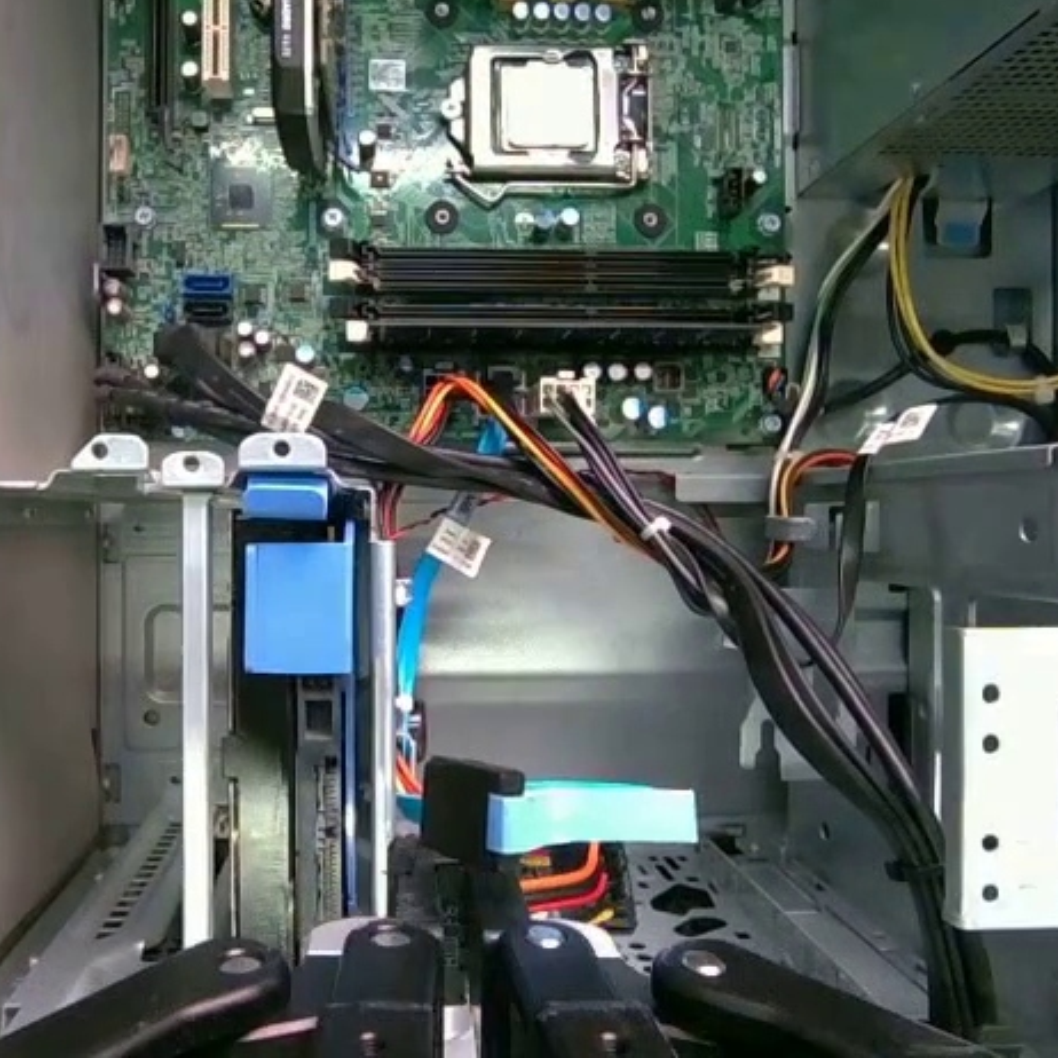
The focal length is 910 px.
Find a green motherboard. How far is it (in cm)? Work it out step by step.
Position in the image: (204, 198)
Edges: (105, 199), (785, 204)
Span in pixels = sqrt((785 - 105)**2 + (204 - 199)**2) = 680 px
Real span ~ 24.4 cm
Distance = focal length * real span / span in pixels = 910 * 24.4 / 680 = 32.7 cm
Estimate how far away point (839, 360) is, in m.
0.333
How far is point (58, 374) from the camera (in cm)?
26.6
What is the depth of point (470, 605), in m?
0.338
